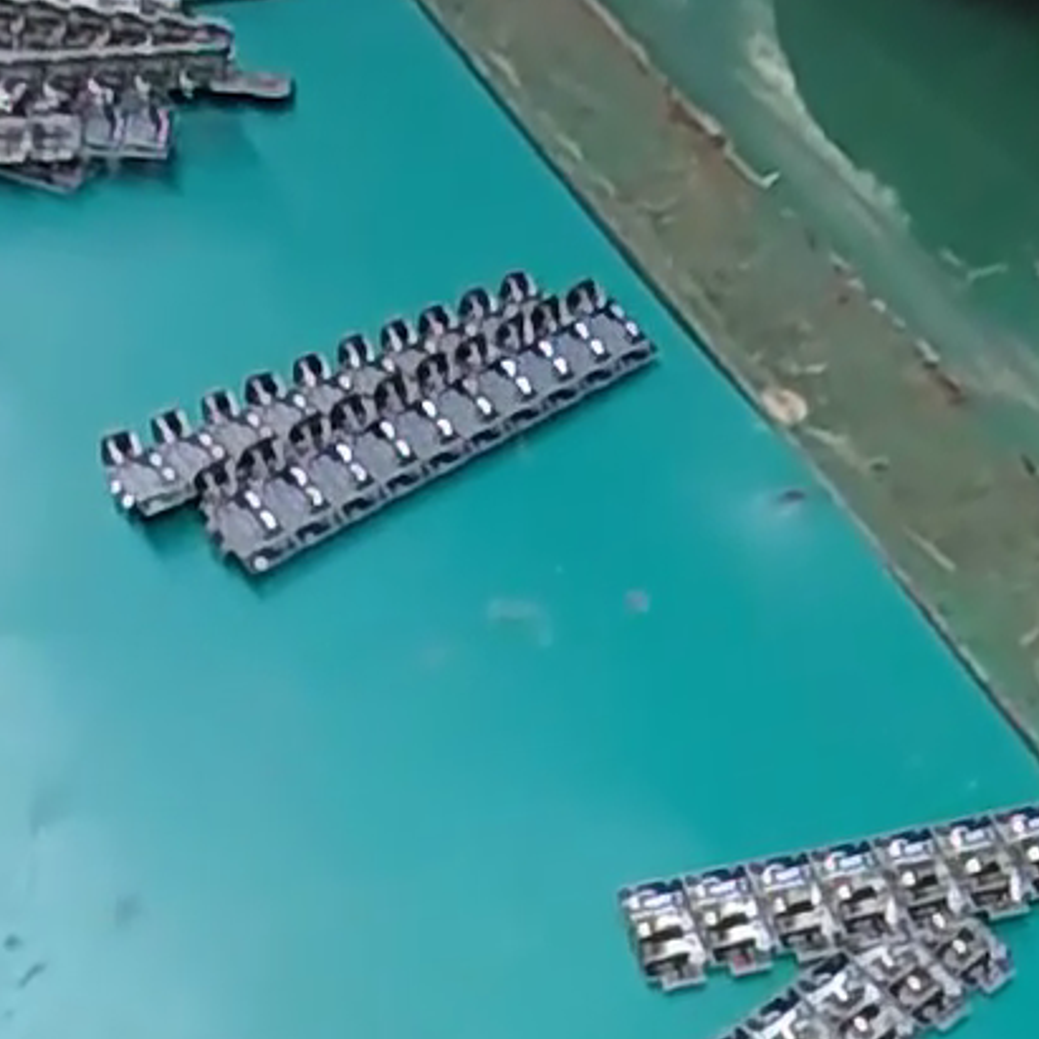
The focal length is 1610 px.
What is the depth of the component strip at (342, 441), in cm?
33.8
